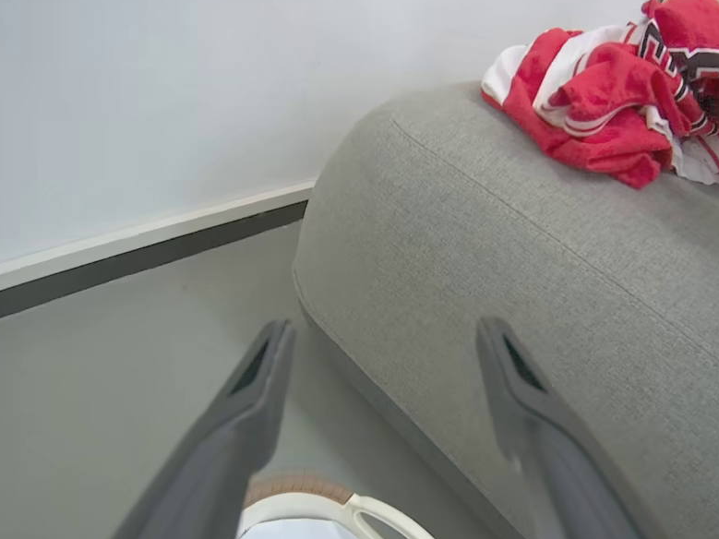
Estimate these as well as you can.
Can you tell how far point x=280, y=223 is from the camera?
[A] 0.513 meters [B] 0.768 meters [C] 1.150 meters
B
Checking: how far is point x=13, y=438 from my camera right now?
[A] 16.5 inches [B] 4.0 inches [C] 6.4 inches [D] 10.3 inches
A
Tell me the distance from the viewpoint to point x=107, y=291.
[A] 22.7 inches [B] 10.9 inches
A
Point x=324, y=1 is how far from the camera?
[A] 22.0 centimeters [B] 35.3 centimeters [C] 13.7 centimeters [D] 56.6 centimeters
D
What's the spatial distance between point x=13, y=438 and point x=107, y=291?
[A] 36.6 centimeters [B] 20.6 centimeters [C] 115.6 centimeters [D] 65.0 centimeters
B
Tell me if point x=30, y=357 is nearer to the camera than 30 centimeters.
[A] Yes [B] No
B
